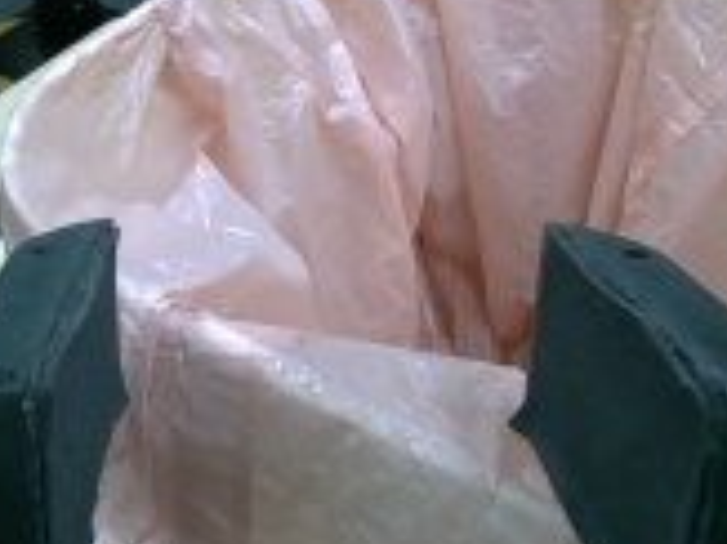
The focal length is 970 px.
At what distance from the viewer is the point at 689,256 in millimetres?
231

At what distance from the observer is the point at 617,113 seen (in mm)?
231

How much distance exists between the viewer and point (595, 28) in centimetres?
22.6

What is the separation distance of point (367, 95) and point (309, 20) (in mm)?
19

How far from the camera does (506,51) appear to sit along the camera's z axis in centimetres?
22.7

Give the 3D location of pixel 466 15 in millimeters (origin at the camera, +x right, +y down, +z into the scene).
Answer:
(23, -58, 224)

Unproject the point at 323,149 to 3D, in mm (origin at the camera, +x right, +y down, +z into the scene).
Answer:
(-8, -23, 184)

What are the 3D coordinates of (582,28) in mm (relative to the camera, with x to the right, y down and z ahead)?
(49, -55, 227)

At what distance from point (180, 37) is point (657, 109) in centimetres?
11.6

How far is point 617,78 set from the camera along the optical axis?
0.23 metres

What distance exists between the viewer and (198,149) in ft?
0.55

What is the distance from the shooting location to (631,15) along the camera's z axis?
224mm

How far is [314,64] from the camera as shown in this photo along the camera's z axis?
18.3 cm

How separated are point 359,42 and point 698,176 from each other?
8.6 centimetres

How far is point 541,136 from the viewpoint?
9.24 inches
